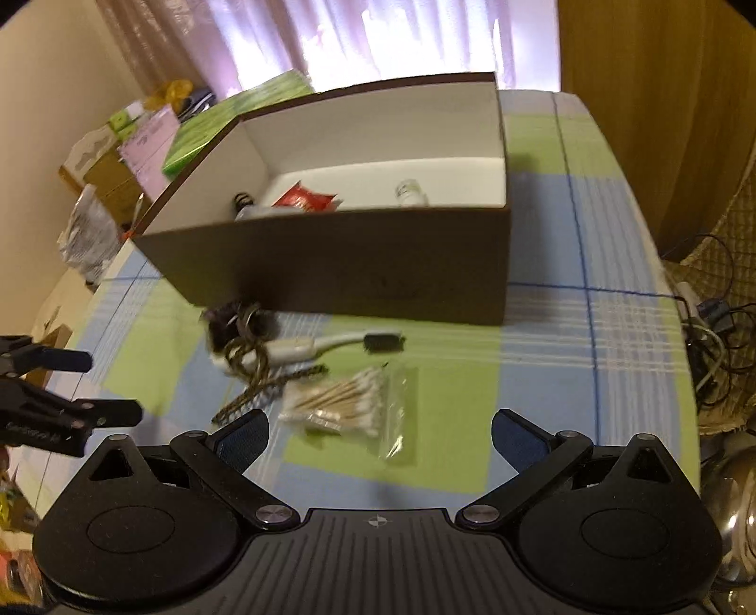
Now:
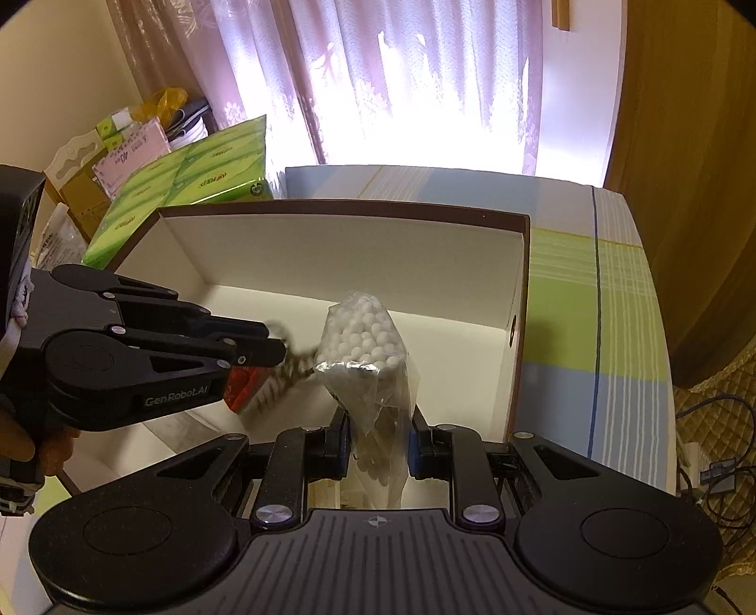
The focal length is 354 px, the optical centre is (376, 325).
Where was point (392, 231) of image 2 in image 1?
[416, 94]
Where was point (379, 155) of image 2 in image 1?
hidden
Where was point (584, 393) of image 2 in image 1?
[561, 185]
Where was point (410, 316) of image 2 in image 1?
[427, 160]
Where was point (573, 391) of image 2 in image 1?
[554, 184]
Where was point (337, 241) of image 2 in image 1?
[381, 108]
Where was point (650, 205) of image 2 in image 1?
[600, 100]
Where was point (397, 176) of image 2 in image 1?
hidden
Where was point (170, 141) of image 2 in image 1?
[184, 124]
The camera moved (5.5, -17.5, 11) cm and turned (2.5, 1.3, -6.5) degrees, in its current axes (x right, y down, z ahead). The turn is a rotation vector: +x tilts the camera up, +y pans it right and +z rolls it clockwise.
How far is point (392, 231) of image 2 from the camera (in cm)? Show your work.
Match in image 1: (416, 94)
Lens distortion: too large to triangulate
Estimated depth ≈ 23.6 cm
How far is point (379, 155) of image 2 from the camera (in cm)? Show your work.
Match in image 1: hidden, so can't triangulate
Estimated depth ≈ 134.4 cm
